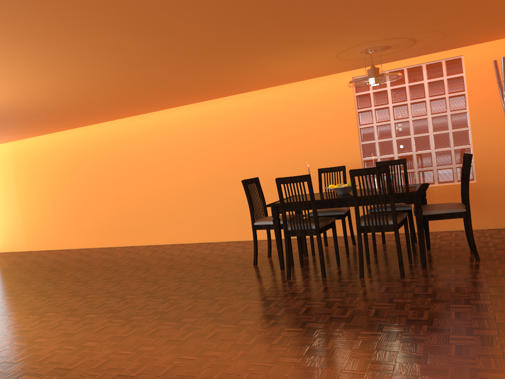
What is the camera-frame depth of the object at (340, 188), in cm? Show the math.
Opposite edges: (325, 188), (351, 184)
Real size across the view ~ 23.0 cm
Size in the image = sqrt((351 - 325)**2 + (188 - 184)**2) = 26 px
Focal length ~ 440 px
Depth = focal length * real size / size in the image = 440 * 23.0 / 26 = 389.2 cm
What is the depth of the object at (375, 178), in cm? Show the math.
Opposite edges: (373, 155), (376, 188)
Real size across the view ~ 27.7 cm
Size in the image = sqrt((376 - 373)**2 + (188 - 155)**2) = 33 px
Depth = focal length * real size / size in the image = 440 * 27.7 / 33 = 369.3 cm
